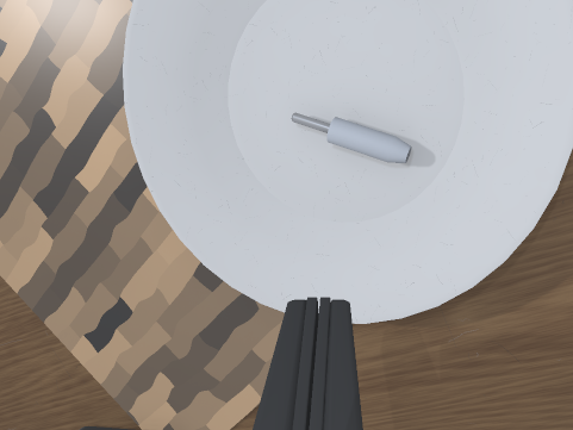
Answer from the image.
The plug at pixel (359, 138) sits 0.198 m from the camera.
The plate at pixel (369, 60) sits 0.200 m from the camera.
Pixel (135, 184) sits 0.264 m from the camera.
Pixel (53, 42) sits 0.265 m from the camera.
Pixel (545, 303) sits 0.197 m from the camera.
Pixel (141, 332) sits 0.284 m from the camera.
